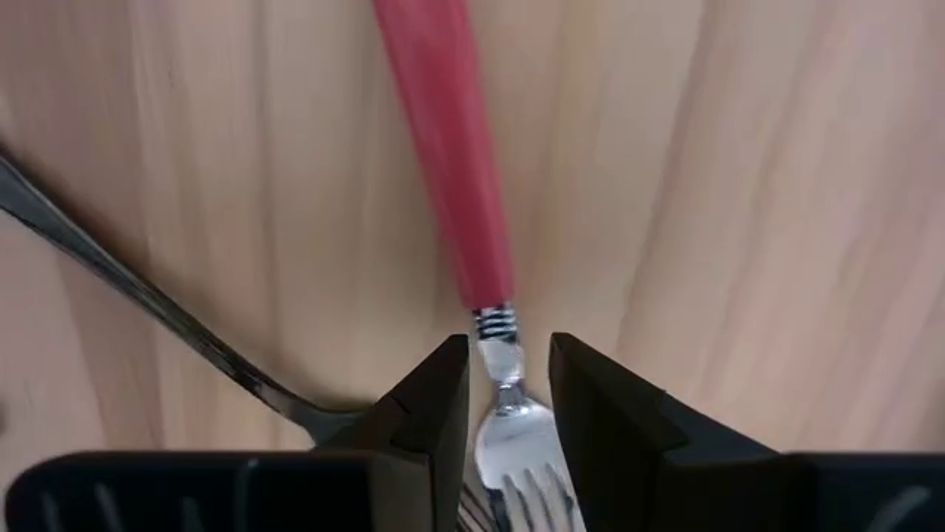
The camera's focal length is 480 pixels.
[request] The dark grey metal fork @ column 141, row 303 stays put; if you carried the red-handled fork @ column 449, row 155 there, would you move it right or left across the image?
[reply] Left
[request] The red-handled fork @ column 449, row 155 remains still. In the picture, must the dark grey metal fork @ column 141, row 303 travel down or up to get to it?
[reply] Up
